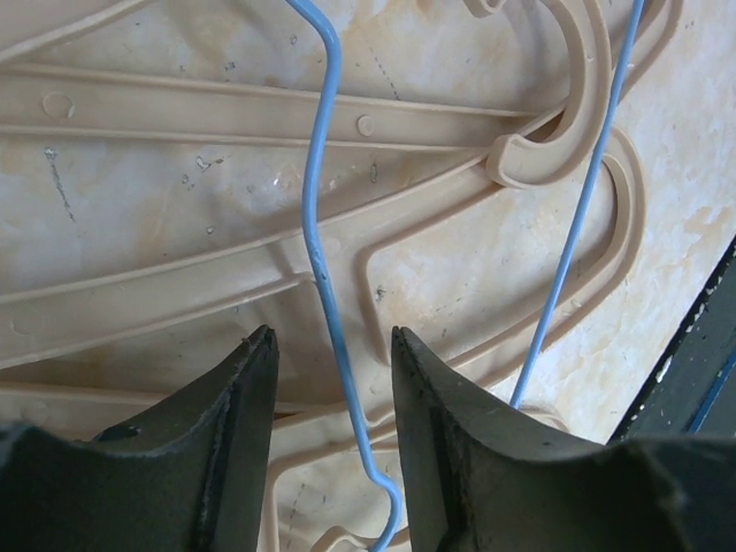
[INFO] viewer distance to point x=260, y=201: 15 centimeters.
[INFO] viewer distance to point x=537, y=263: 23 centimeters.
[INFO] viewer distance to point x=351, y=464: 19 centimeters.
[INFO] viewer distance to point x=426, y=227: 19 centimeters.
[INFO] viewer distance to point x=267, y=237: 15 centimeters.
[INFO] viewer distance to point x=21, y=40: 11 centimeters.
